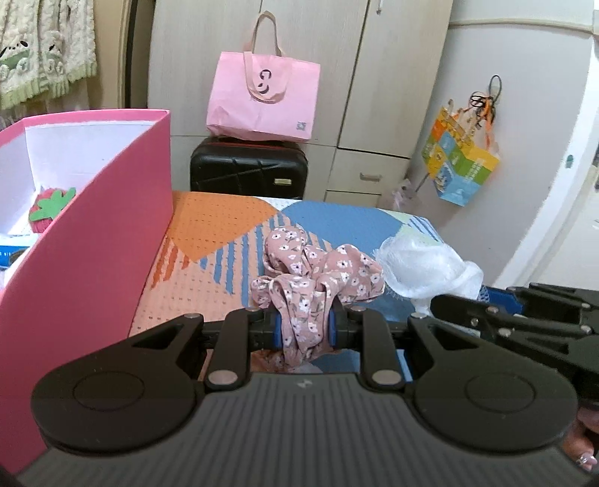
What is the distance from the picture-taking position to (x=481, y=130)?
65.3 centimetres

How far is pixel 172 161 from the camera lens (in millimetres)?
931

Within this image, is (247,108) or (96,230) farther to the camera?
(247,108)

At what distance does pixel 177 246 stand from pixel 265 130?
2.043 ft

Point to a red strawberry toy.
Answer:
[49, 210]

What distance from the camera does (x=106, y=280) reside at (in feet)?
0.415

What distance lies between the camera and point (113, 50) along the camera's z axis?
2.309 feet

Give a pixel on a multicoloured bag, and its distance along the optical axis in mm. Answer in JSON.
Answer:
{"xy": [459, 165], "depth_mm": 678}

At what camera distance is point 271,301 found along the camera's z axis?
122 mm

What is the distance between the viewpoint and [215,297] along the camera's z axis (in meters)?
0.203

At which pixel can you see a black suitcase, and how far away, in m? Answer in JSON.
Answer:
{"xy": [249, 172], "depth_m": 0.778}

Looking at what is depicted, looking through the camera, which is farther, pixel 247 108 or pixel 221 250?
pixel 247 108

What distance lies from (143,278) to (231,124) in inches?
26.29

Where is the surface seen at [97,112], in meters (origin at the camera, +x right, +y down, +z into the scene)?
(-0.195, -0.113, 0.195)

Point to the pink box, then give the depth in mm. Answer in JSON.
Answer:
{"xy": [94, 232], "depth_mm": 111}

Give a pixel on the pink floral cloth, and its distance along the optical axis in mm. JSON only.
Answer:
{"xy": [318, 277], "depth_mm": 134}

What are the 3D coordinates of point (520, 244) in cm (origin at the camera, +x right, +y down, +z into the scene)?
(56.2, 3.4, 55.9)

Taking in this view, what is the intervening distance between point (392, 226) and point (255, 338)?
0.279 meters

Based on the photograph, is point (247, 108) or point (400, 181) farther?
point (400, 181)

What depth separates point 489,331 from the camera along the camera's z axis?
11.7 cm

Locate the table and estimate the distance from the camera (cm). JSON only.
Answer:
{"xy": [221, 221], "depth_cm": 28.1}

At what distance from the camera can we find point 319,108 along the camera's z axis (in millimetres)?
926

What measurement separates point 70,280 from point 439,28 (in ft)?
4.030
